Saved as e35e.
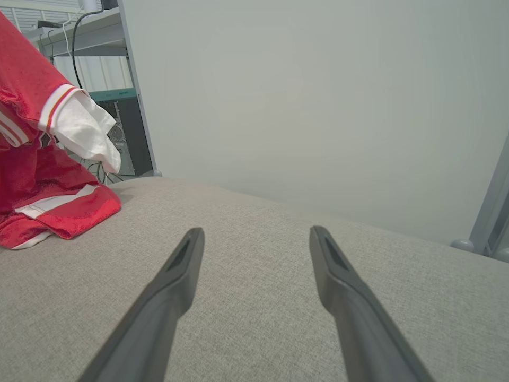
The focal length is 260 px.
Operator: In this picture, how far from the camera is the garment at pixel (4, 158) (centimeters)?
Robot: 32.4 centimetres
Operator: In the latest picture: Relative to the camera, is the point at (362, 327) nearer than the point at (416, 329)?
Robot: Yes
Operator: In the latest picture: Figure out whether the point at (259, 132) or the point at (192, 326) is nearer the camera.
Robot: The point at (192, 326)
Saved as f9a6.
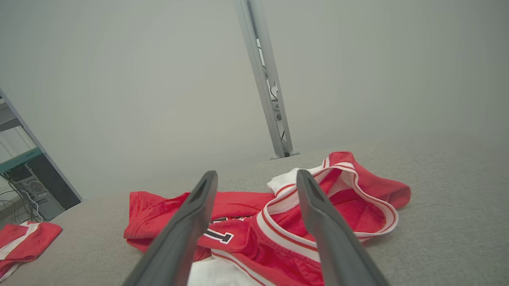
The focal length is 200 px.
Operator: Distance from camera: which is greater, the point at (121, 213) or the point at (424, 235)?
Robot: The point at (121, 213)
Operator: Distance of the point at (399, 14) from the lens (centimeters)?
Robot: 50.2 centimetres
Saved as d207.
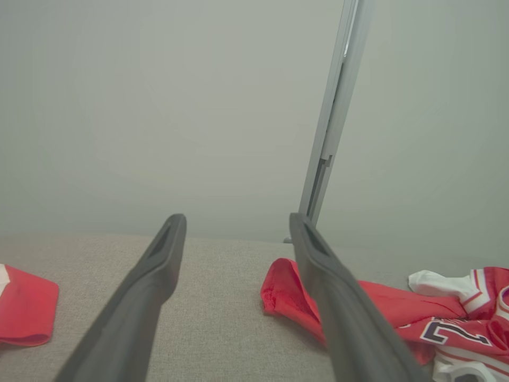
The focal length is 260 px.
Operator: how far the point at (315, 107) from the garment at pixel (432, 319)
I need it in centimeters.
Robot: 54.0 centimetres
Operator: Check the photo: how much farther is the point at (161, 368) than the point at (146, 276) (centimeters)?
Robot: 14.6 centimetres
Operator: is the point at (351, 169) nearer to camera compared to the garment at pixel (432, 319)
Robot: No
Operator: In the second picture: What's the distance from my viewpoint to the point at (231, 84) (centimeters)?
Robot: 63.5 centimetres
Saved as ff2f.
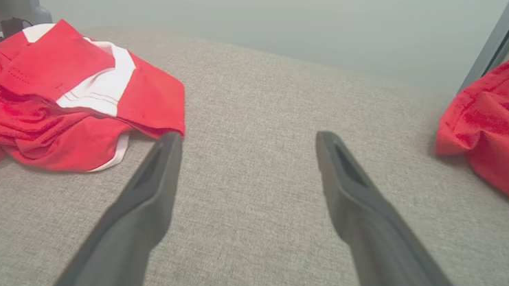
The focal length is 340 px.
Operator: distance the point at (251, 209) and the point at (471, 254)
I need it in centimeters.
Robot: 14.6 centimetres
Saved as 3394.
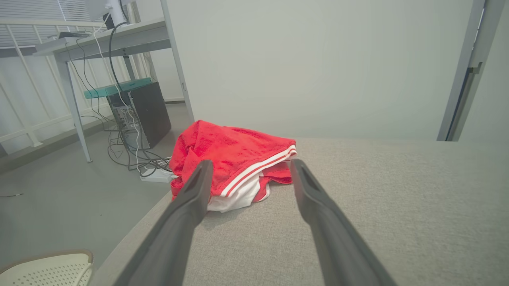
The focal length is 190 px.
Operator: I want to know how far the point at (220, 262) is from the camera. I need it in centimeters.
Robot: 22.4 centimetres
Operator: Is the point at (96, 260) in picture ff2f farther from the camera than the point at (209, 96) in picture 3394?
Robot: No
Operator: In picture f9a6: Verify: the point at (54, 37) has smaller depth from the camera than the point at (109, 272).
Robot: No
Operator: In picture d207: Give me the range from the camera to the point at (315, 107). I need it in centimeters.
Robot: 68.0 centimetres
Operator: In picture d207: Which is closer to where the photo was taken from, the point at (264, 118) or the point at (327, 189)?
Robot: The point at (264, 118)
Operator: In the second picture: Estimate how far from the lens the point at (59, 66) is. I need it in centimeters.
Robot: 64.0 centimetres
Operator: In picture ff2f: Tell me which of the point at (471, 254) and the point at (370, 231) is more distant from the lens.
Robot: The point at (471, 254)
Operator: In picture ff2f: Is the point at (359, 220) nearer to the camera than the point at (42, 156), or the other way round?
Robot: The point at (359, 220)
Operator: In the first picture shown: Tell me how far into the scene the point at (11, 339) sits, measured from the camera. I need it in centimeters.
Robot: 17.6 centimetres
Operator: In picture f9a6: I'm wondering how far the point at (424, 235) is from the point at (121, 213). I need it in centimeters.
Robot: 48.7 centimetres
